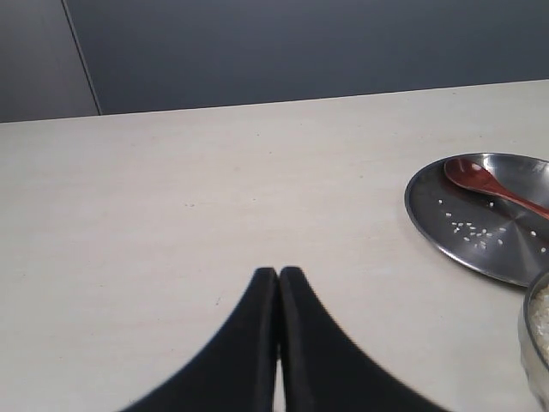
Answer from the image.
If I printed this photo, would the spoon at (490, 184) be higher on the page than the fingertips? Yes
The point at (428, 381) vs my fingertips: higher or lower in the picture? Lower
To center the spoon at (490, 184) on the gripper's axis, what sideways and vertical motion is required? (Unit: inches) Right by 9.0 in, down by 3.3 in
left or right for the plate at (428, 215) Right
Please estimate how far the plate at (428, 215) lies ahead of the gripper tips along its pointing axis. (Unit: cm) 28.5 cm
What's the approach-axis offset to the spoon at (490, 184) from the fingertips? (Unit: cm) 32.1 cm
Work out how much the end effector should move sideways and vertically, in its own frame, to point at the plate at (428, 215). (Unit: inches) Right by 6.0 in, down by 4.0 in
